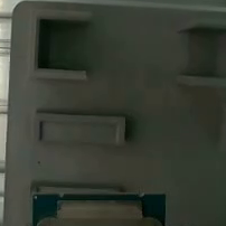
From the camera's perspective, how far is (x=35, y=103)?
284 mm

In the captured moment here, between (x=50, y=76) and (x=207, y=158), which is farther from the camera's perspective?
(x=207, y=158)

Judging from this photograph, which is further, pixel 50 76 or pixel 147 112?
pixel 147 112

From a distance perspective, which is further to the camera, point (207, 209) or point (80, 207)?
point (207, 209)

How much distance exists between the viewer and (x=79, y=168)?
292 millimetres

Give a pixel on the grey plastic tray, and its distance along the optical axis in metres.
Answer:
(162, 136), 0.298 metres

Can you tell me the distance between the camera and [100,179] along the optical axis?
29.5 centimetres

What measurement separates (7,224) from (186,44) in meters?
0.166

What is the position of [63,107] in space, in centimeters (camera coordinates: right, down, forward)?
(-3.3, -0.3, 28.7)

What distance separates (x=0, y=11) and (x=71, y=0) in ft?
0.154

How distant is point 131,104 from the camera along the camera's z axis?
0.292m

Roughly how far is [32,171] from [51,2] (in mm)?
110

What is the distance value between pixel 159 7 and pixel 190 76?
51 mm

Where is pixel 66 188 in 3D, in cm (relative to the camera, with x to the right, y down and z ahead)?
(-3.0, 4.8, 28.7)

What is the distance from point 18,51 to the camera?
27.9cm

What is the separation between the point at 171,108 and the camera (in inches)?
11.66

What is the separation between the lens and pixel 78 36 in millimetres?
282

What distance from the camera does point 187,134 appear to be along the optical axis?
11.81 inches
